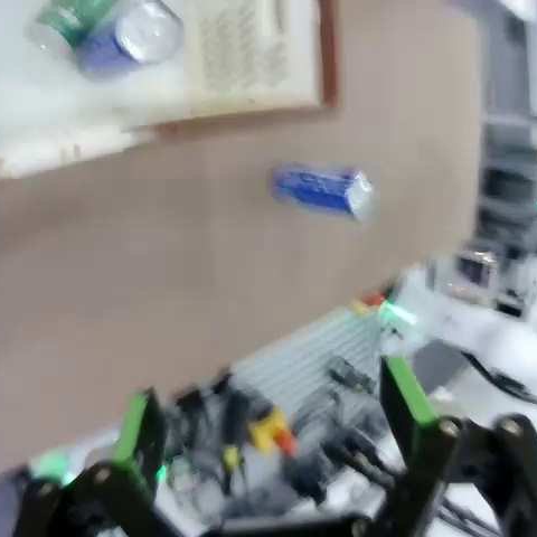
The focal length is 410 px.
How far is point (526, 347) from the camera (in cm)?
72.2
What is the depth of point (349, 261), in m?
0.680
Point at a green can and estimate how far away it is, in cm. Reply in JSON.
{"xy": [74, 17], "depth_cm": 29.6}
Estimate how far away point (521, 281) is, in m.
2.650
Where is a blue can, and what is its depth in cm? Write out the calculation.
Pixel: (323, 191)
Opposite edges: (318, 209), (327, 171)
Span in the image = sqrt((327 - 318)**2 + (209 - 171)**2) = 39 px
Actual span ~ 4.7 cm
Distance = focal length * actual span / span in the image = 410 * 4.7 / 39 = 49.4 cm
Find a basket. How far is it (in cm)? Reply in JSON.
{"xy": [326, 56], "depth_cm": 26.4}
